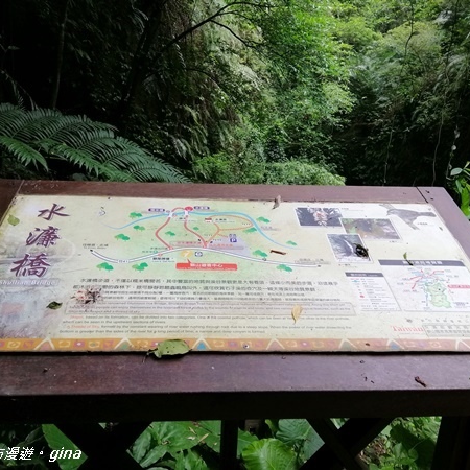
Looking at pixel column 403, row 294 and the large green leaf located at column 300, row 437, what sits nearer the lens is pixel column 403, row 294.
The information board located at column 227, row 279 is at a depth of 101.2 centimetres.
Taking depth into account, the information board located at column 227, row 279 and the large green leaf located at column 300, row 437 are 63.9 centimetres apart.
